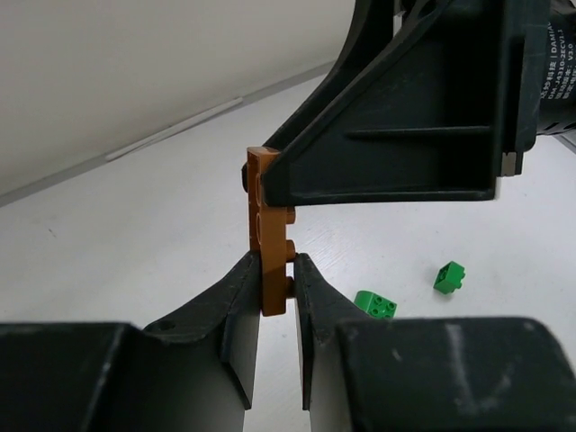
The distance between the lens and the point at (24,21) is 338 millimetres.
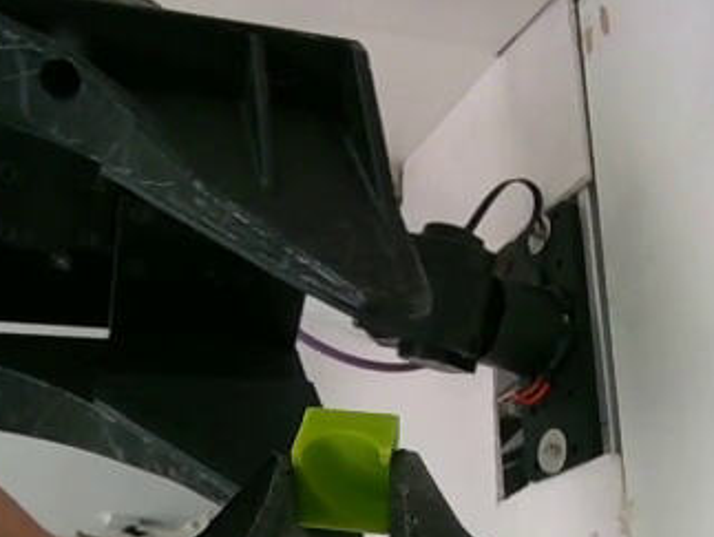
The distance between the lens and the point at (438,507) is 112 millimetres.
